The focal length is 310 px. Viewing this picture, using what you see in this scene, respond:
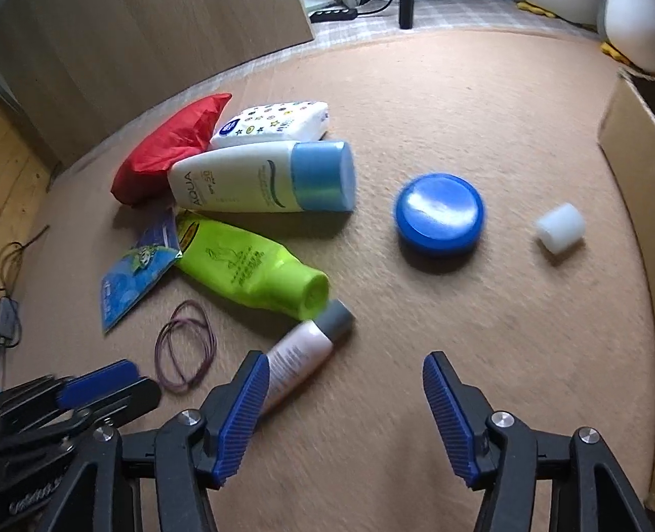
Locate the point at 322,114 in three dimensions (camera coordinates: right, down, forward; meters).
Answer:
(-0.005, -0.106, 0.201)

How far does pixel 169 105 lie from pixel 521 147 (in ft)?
1.338

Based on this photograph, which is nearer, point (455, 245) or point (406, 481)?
point (406, 481)

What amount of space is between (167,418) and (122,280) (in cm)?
12.4

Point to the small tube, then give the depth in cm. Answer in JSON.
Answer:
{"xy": [303, 349], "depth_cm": 14.1}

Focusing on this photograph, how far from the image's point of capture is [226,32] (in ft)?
0.990

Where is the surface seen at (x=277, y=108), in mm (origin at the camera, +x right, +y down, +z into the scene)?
(-38, -116, 208)

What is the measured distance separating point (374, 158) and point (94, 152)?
0.476 m

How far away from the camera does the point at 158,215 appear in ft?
0.780

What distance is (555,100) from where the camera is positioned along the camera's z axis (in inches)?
6.74

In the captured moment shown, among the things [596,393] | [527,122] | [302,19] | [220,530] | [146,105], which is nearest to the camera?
[596,393]

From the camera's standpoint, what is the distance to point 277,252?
0.546ft

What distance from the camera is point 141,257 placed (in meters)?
0.216

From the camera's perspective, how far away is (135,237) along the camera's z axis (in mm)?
238

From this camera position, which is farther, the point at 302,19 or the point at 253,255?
the point at 302,19

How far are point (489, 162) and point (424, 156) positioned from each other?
4.1 centimetres

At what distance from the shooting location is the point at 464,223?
14.3cm

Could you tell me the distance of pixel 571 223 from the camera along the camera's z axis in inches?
4.94
